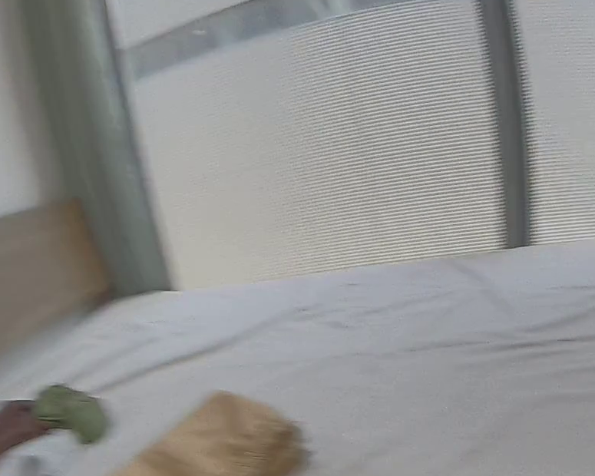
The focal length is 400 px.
What's the extra depth of the spot at pixel <511, 190> beyond the spot at pixel <448, 431>? Answer in a sentence. It's 81 cm deeper.
What's the extra depth of the spot at pixel <130, 71> beyond the spot at pixel <477, 43>? Answer in a sentence. It's 33 cm deeper.
What's the extra depth of the spot at pixel <150, 90> beyond the spot at pixel <210, 318>? Answer in a sentence. It's 50 cm deeper.
Could you tell me how far apart the spot at pixel <150, 90> and the spot at pixel <130, 71> really are? Answer in a sentence. That's roughly 14 cm.
Camera distance of the spot at pixel <467, 160>? Answer in a sentence. It's about 139 cm away.
what is distance between the spot at pixel <448, 431> and the spot at pixel <467, 160>
Answer in a sentence. That's roughly 114 cm.
How far is the spot at pixel <511, 190> from the spot at pixel <477, 43>? Answer in a sentence. They're about 53 cm apart.
